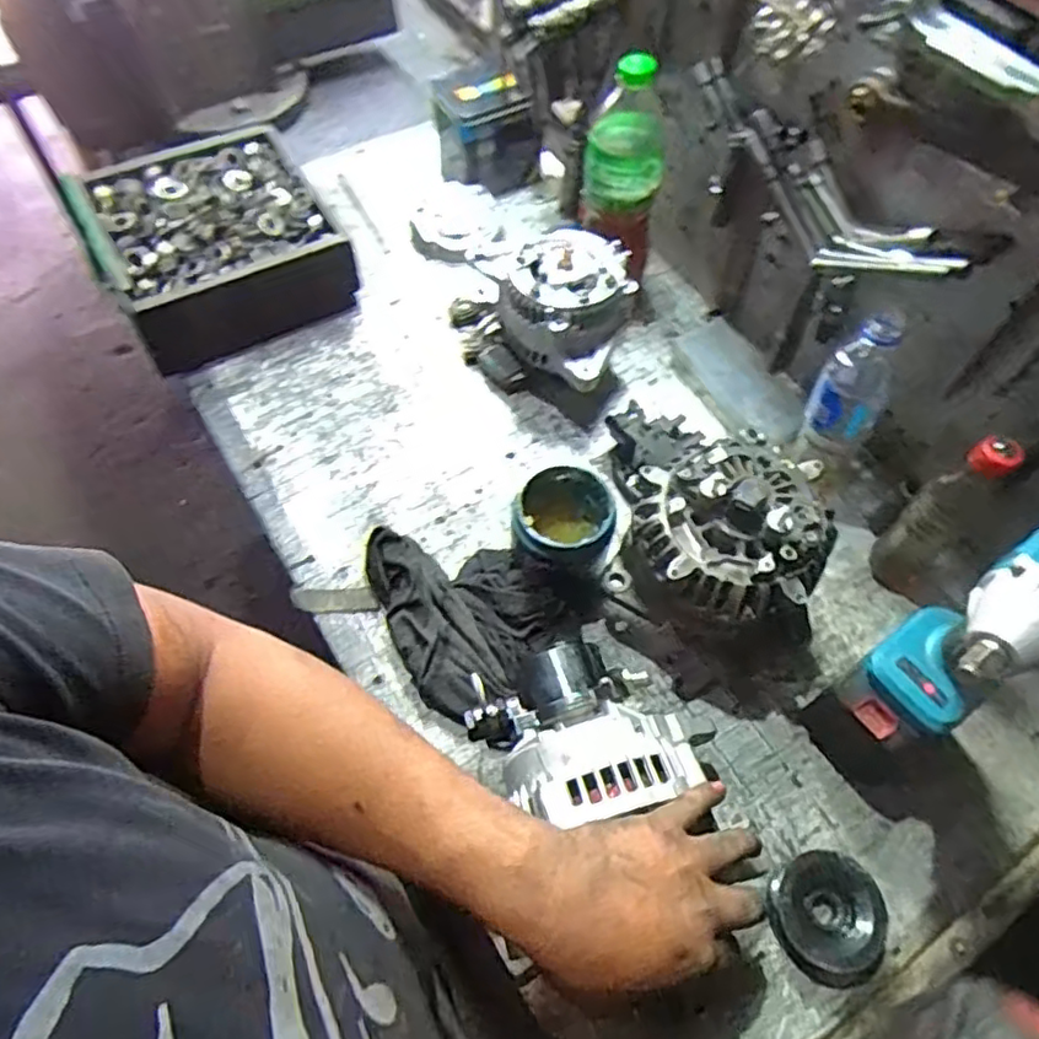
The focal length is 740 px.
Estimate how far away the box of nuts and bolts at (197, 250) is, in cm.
84.8
